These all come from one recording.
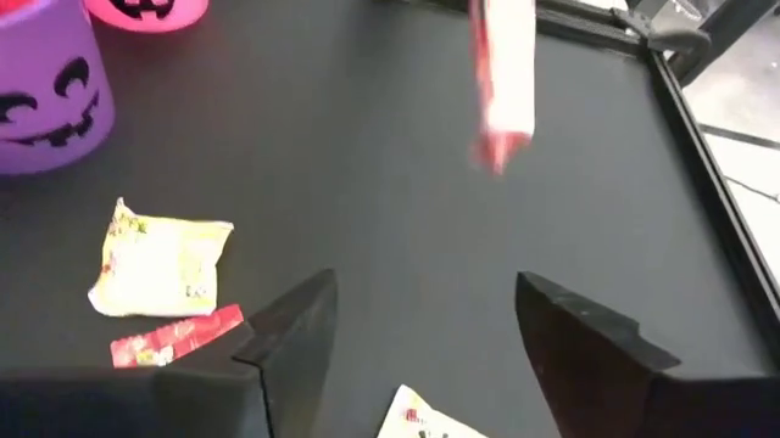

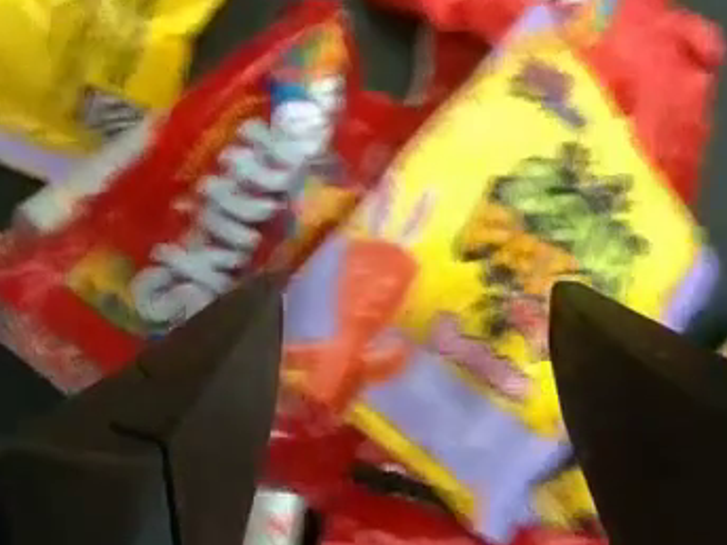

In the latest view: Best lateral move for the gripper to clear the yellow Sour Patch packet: left.
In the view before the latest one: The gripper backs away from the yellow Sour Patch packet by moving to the right.
